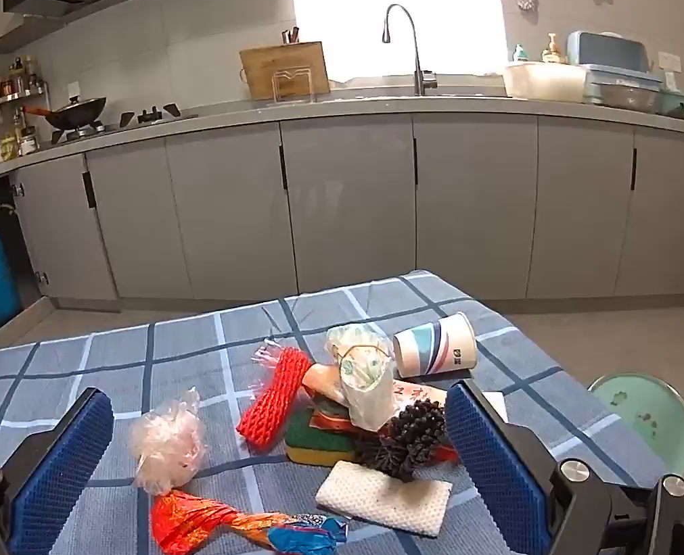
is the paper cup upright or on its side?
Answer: on its side
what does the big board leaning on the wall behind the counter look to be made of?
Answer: It looks like it's made of wood.
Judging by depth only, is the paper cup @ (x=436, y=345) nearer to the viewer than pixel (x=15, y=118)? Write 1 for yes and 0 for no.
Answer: 1
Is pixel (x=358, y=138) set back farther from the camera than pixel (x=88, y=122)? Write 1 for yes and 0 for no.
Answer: 0
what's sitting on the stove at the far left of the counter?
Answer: a black wok
